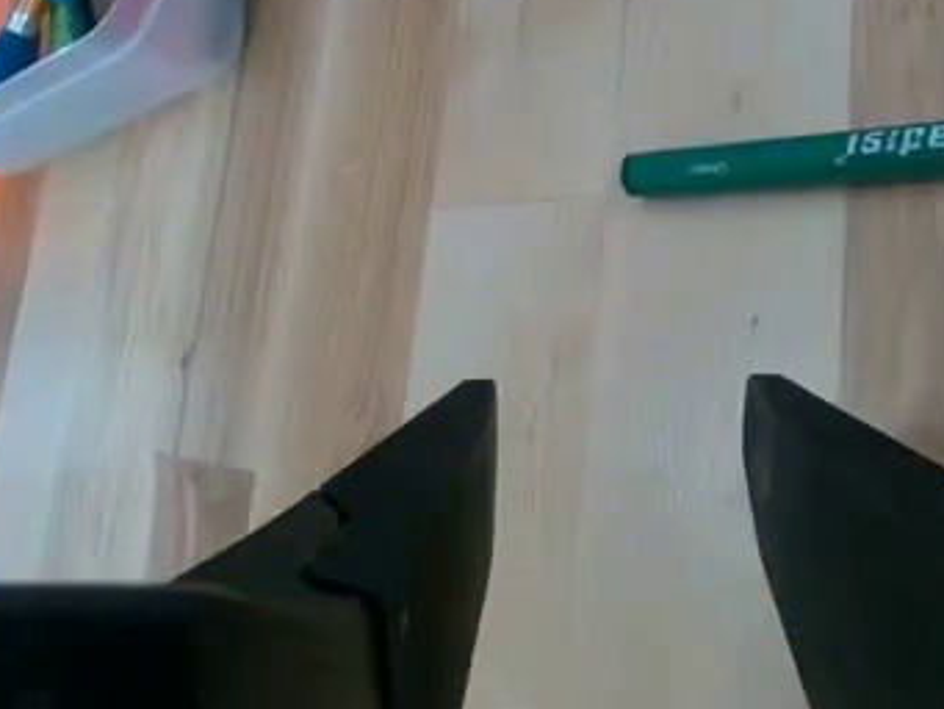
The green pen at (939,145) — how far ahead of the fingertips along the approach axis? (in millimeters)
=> Approx. 29 millimeters.
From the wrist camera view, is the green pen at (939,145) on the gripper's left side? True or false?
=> False.
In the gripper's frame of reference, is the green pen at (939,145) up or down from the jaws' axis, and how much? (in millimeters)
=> 28 millimeters up.
